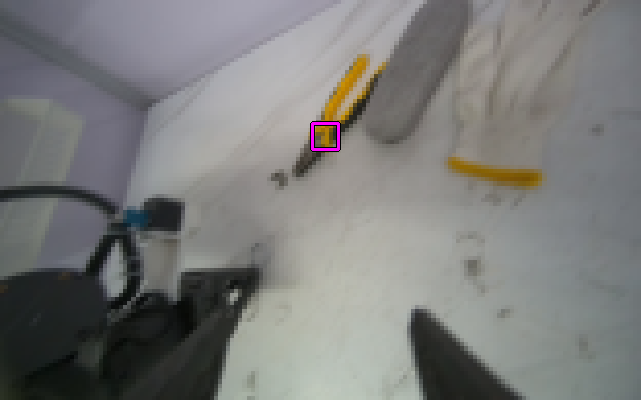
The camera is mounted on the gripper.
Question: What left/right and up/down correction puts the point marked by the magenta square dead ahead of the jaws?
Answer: Translate 15 millimeters to the right and 18 millimeters up.

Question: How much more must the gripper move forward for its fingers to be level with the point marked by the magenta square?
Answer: Approx. 229 millimeters.

